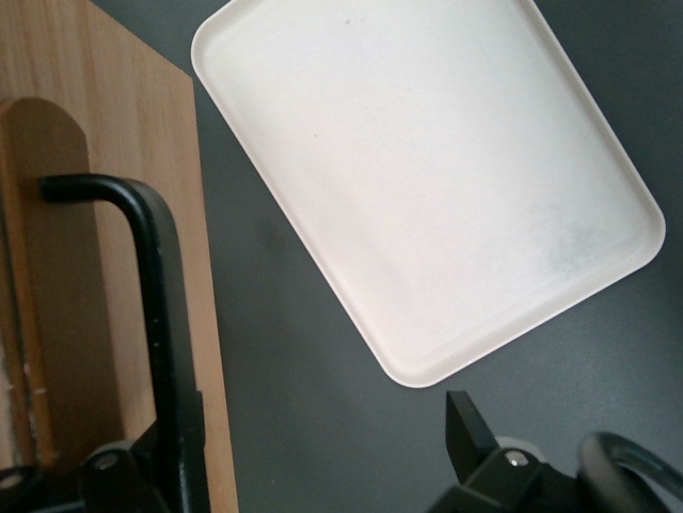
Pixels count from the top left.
How far away does the handle bar at pixel x=160, y=299 sit from the point where this was shot, in millimetres? A rough figure will do. Format: JSON
Answer: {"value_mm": 109}
What is the distance between the camera and the point at x=594, y=22, in millimetres? A rough figure will do. Format: JSON
Answer: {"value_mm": 334}
what is distance of the point at x=467, y=419 to the camera
[millimetres] A rough figure will do. Format: JSON
Answer: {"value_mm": 116}
the depth at the point at x=124, y=98, in millimetres? A rough figure will do. Format: JSON
Answer: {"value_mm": 163}
What distance is the point at x=479, y=151 from the camera at, in millimetres? A rough figure will do. Format: JSON
Answer: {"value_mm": 353}
What is the true 3D distance from the point at x=362, y=117 to the handle bar at pixel x=160, y=299, in millimetres? A rough figure will do. Format: JSON
Answer: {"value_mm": 291}
Where along the depth axis is the point at x=362, y=117, counting from the camera, in millimetres? A rough figure will do. Format: JSON
Answer: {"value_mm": 360}
What's the straight distance from the point at x=479, y=151 over to the point at x=124, y=98, in millimetres? A rough figure will do. Format: JSON
Answer: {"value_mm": 280}
